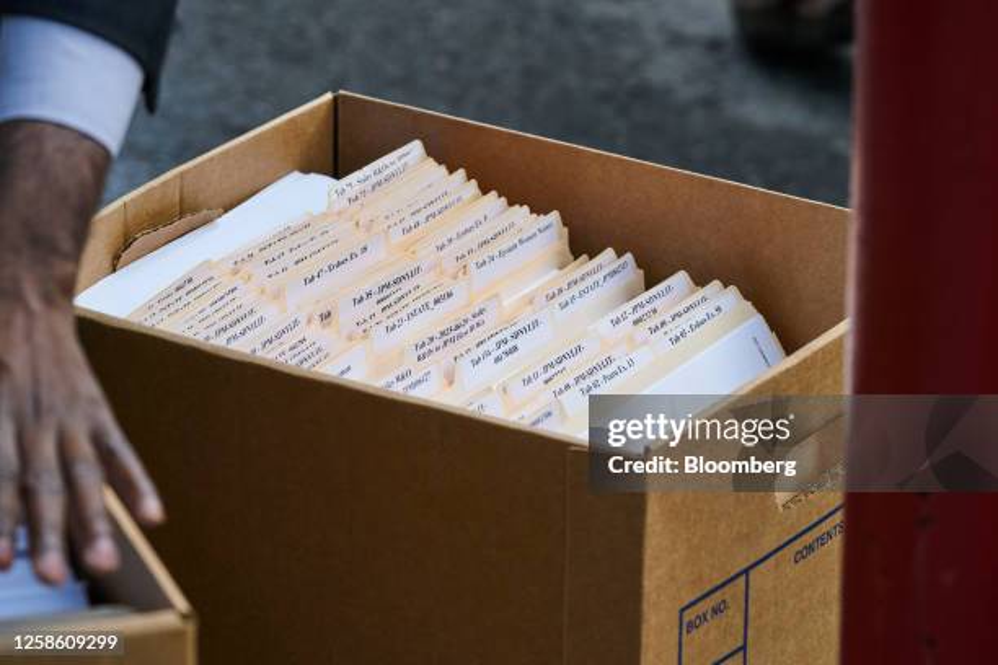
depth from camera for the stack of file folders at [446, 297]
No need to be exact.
1.2 m
